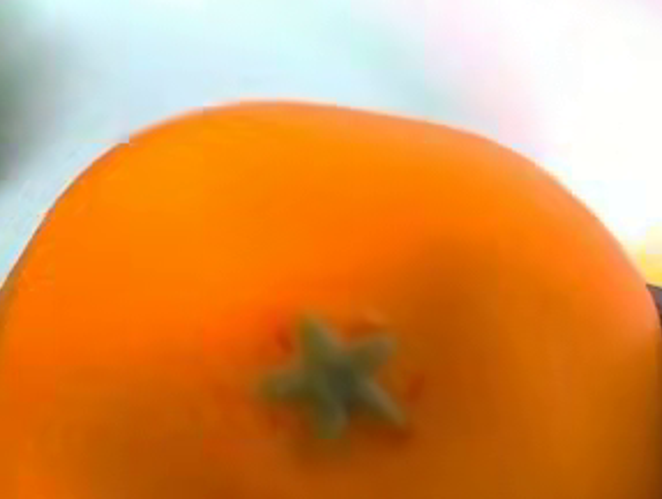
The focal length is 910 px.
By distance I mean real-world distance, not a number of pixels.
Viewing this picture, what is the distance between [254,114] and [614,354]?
0.039 m

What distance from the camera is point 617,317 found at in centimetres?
8.2

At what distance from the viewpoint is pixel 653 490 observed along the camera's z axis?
0.080 metres

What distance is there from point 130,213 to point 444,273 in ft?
0.090

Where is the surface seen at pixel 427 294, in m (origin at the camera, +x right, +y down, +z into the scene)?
(0.008, 0.004, 0.076)

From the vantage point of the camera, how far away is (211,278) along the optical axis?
2.95 inches

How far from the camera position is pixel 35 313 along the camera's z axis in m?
0.078

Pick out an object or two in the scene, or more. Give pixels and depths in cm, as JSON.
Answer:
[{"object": "orange fruit", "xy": [312, 442], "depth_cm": 7.0}]

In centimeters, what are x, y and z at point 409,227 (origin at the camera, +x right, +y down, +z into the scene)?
(0.6, -0.2, 7.9)

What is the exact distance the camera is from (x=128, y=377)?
0.233ft

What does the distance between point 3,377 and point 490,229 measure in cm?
4.4

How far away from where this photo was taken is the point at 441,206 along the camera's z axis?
80 mm

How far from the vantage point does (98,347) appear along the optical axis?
0.239 feet

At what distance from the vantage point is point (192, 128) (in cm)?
8.9

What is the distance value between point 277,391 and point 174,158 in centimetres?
2.6
